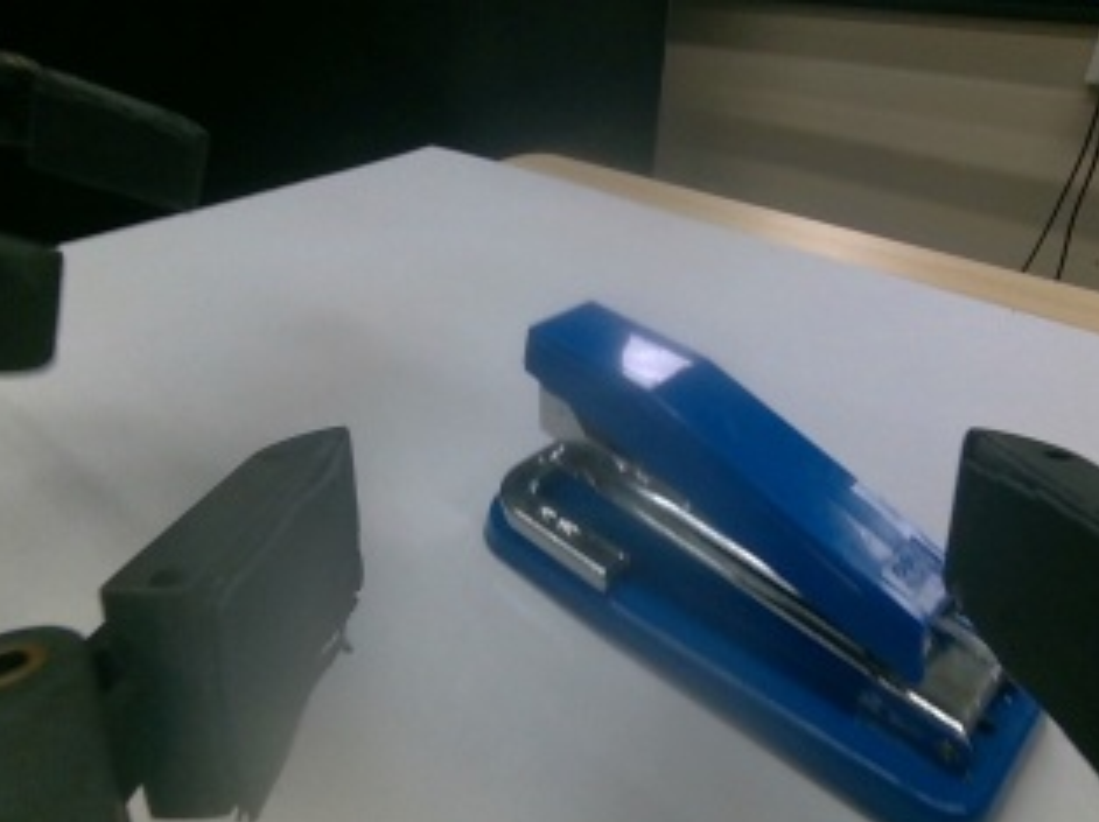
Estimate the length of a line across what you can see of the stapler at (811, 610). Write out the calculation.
Real size ≈ 12.7 cm
Edges: (545, 416), (1017, 760)
Size in pixels = √((1017 − 545)² + (760 − 416)²) = 584 px
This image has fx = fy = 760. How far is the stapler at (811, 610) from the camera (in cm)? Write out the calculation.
Depth = focal length × real size ÷ size in pixels = 760 × 12.7 ÷ 584 = 16.5 cm
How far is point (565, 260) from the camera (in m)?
0.370
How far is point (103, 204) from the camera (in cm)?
65.4
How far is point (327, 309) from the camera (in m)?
0.327
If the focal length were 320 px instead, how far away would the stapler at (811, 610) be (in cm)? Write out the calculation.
Depth = focal length × real size ÷ size in pixels = 320 × 12.7 ÷ 584 = 7.0 cm
